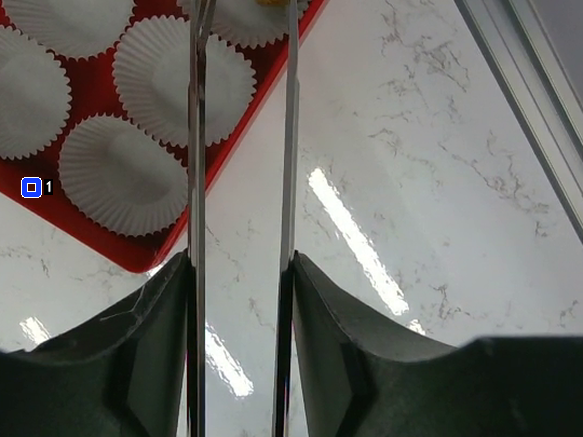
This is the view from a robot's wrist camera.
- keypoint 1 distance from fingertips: 14.9 cm
